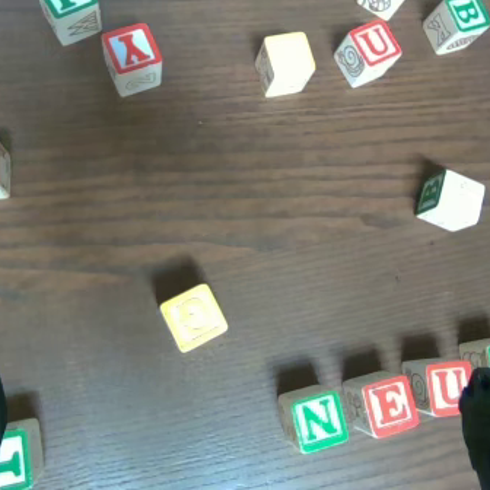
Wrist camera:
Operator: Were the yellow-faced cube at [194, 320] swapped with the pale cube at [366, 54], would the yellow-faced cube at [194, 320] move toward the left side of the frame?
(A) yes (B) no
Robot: (B) no
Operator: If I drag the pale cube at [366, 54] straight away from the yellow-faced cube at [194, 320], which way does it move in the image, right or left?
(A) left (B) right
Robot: (B) right
